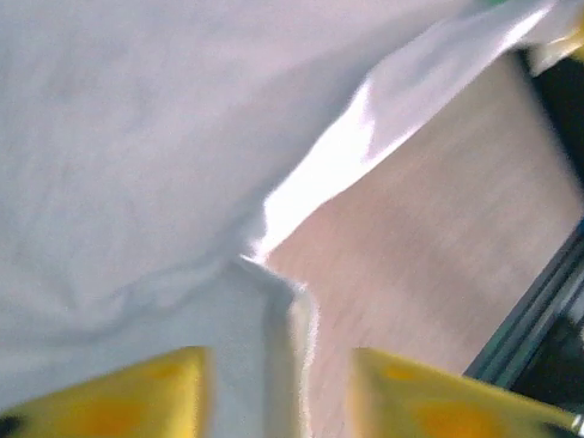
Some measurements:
**Is it the point at x=244, y=385 or the point at x=572, y=432 that's closer to the camera?**
point at x=572, y=432

**Is it the point at x=341, y=195 or the point at x=16, y=158 that's closer to the camera?**
point at x=16, y=158

**i need the depth for the point at x=158, y=302
(Unit: millimeters) A rough figure will do. Leave out the unit.**
319

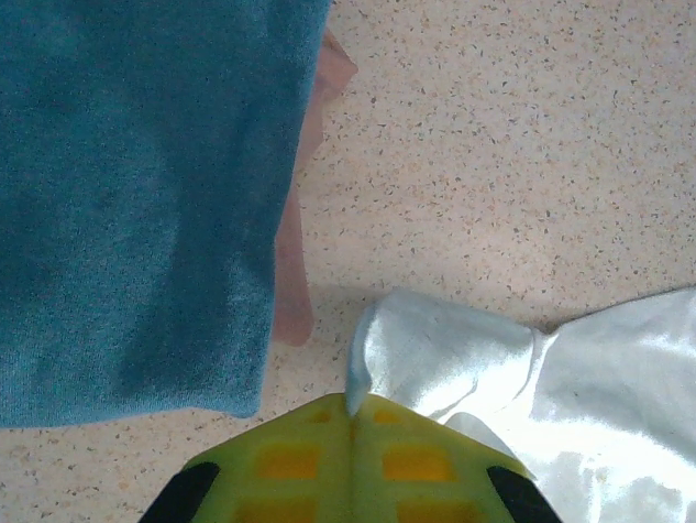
**Is it the point at x=393, y=466 or the point at x=627, y=339 that's closer to the camera?**
point at x=393, y=466

**Is it the point at x=376, y=32 or the point at x=13, y=131 that's closer to the camera?**
point at x=13, y=131

**i need the depth for the point at x=43, y=204
(Unit: millimeters) A rough figure will do. Leave out the unit.**
124

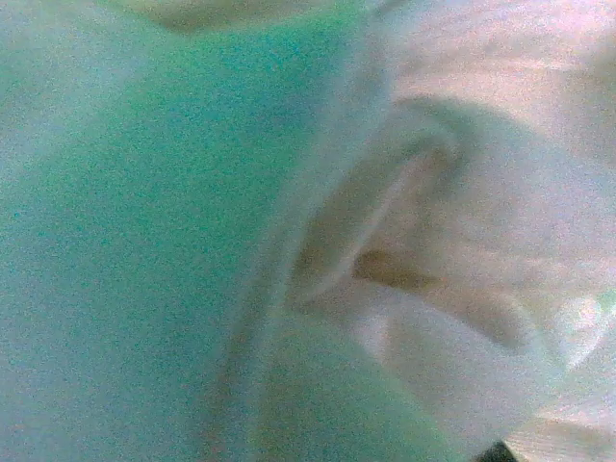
**i need the depth for the point at x=377, y=434
(Unit: millimeters) A rough figure will do. Leave out the unit.**
57

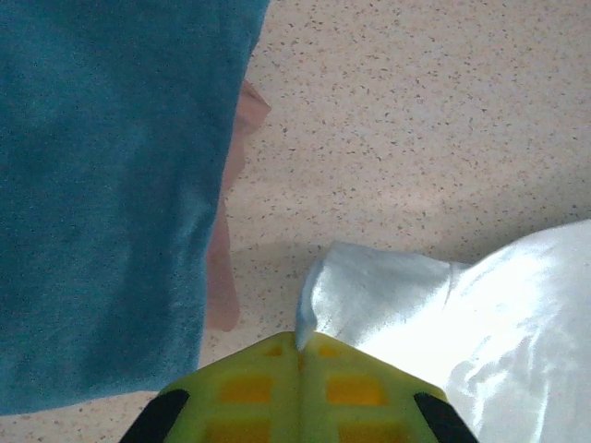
**i need the depth for the point at x=80, y=209
(Unit: millimeters) A rough figure will do. Leave out the unit.**
143

